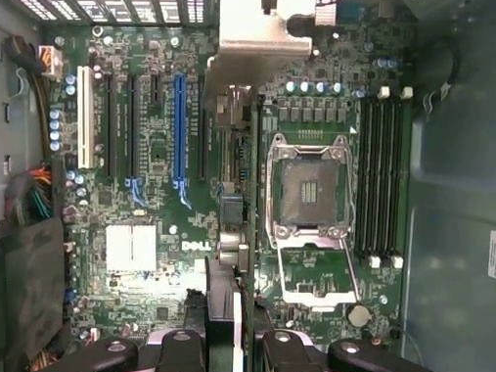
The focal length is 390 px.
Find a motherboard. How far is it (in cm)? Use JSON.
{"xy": [147, 154], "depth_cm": 34.1}
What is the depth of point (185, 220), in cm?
34.7
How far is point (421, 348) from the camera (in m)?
0.322
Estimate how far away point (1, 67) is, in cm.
27.3
